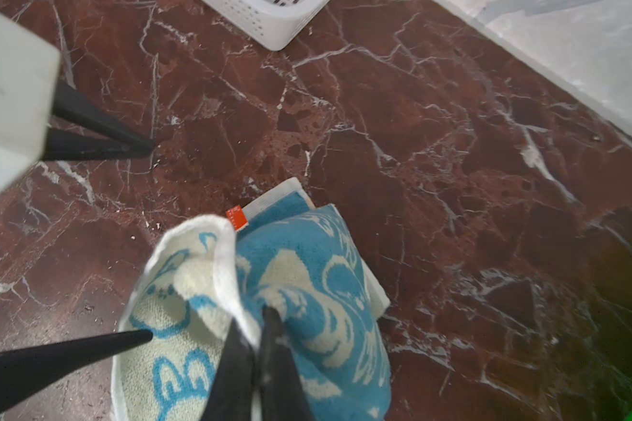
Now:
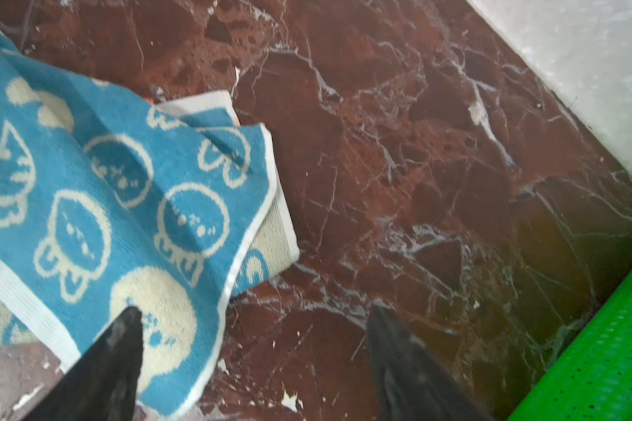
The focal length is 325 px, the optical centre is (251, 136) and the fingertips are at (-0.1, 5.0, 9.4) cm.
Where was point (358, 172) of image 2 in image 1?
[423, 227]
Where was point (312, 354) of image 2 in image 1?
[404, 391]
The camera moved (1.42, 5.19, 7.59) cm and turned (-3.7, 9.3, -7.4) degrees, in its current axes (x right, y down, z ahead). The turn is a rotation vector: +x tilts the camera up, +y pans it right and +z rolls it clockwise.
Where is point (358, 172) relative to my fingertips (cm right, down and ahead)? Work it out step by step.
Match in image 1: (423, 227)
Lens distortion: small, but non-square pixels can throw off triangulation
Depth by eye ≈ 27.7 cm
Right of the camera ≈ 9.1 cm
Down from the camera ≈ 2.9 cm
From the fingertips = (right, down, depth) - fingertips = (9.1, 2.9, 27.7) - (-0.1, 5.0, 9.4) = (9.2, -2.1, 18.3) cm
Between the fingers? no
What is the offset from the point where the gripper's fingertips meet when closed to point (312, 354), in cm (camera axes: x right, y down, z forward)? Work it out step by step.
Match in image 1: (404, 391)
Lens distortion: small
Without the rotation = (404, 391) rotated by (3.7, -9.3, 7.4) degrees = (310, 360)
Disparity in y = 360 - 354 = 6 px, too small to triangulate
Depth by eye ≈ 22.6 cm
Right of the camera ≈ 4.3 cm
Down from the camera ≈ 14.3 cm
From the fingertips = (right, down, depth) - fingertips = (4.3, 14.3, 22.6) - (-0.1, 5.0, 9.4) = (4.4, 9.3, 13.2) cm
Between the fingers? no
